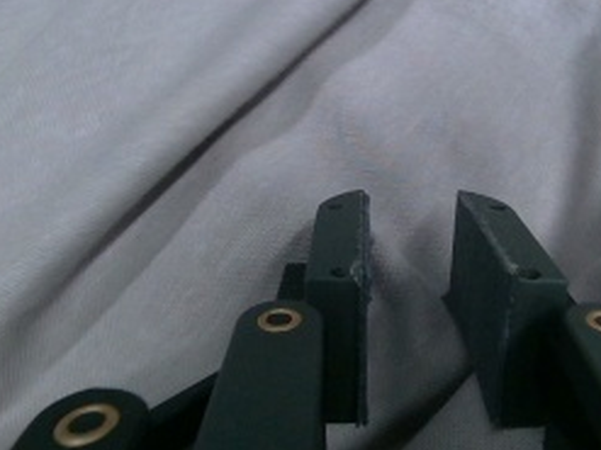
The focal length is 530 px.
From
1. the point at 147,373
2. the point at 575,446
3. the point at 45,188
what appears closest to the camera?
the point at 575,446

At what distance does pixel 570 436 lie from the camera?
0.220ft

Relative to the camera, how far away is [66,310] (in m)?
0.108

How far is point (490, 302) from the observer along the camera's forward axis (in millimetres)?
80

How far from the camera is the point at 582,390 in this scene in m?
0.061

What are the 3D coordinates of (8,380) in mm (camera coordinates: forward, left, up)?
(105, 53, -28)

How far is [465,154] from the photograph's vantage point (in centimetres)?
11.4

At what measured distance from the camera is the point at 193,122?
0.433ft

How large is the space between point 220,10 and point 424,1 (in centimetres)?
5.5

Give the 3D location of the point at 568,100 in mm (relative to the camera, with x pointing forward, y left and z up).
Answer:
(128, -69, 32)

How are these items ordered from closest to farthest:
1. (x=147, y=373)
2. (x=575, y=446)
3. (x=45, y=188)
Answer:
1. (x=575, y=446)
2. (x=147, y=373)
3. (x=45, y=188)

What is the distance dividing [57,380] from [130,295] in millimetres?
19

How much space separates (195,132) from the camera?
13.2 cm

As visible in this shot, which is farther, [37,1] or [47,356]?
[37,1]

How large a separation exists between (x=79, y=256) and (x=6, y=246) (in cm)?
3.0

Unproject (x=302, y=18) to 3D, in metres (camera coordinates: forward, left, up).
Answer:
(0.139, -0.001, 0.055)

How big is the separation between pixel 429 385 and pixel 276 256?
39mm

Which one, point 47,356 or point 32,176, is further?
point 32,176

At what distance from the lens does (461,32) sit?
0.441 feet

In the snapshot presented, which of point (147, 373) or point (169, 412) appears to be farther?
point (147, 373)

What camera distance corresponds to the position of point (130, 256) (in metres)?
0.111

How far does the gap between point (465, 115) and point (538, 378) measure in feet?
0.216

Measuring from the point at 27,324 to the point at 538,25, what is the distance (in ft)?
0.451
